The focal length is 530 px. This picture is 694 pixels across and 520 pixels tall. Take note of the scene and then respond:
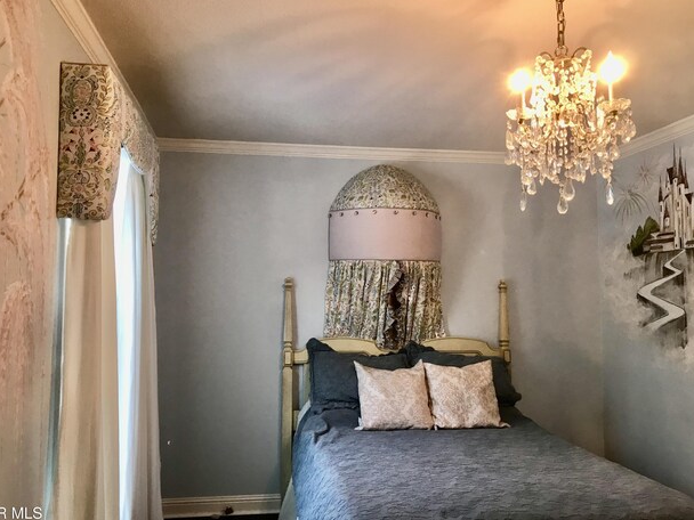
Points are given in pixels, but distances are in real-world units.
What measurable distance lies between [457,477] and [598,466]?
2.15 ft

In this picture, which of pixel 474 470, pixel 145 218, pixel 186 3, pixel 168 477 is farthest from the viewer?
pixel 168 477

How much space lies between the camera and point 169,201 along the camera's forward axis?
11.3 ft

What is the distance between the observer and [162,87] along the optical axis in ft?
8.43

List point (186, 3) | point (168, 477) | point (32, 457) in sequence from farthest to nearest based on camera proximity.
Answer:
point (168, 477) → point (186, 3) → point (32, 457)

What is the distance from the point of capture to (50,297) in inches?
61.5

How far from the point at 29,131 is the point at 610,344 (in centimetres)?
370

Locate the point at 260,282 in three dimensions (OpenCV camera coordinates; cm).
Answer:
(-57, 15, 350)

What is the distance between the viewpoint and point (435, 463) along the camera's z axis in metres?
2.27

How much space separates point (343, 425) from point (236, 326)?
106cm

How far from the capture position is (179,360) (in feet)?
11.1

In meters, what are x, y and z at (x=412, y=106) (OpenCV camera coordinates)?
(0.35, -0.82, 2.82)

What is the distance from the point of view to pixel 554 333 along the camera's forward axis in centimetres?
379

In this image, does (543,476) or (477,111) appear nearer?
(543,476)

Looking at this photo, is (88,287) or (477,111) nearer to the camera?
(88,287)

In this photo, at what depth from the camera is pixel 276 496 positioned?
342 cm

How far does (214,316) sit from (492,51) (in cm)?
229

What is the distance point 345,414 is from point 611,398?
2028 millimetres

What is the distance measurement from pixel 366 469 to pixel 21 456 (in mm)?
1276

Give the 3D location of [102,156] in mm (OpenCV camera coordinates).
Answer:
(-784, -331, 1682)

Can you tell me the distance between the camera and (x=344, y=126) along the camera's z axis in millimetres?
3140

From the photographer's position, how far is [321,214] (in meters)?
3.58

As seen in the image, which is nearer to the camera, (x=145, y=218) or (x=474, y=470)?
(x=474, y=470)
